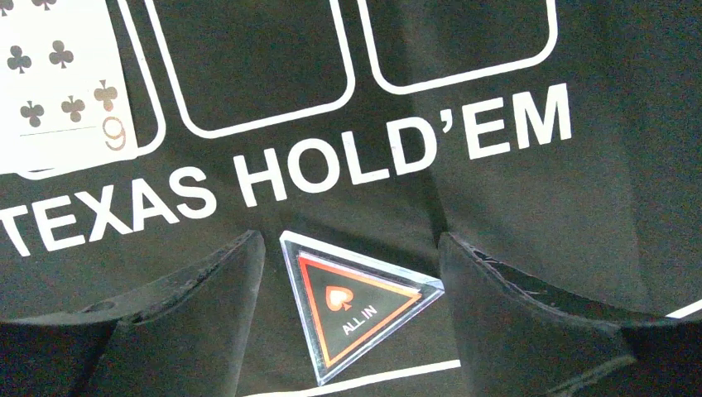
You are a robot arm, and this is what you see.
A curtain drawn sideways across the camera's view hides the triangle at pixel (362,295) sooner than the top card at pixel (64,101). Was it drawn from the right or left?
Answer: Right
Discarding the one that sits lower in the picture, which of the top card at pixel (64,101) or the triangle is kept?
Answer: The top card
If the top card at pixel (64,101) had been mistakenly moved to exactly where the triangle is, which way would it need to go back in the image, right or left?
Answer: Left
In top-left-origin pixel coordinates, would checking whether the y of the top card at pixel (64,101) exceeds the y of the triangle return true?
Answer: No
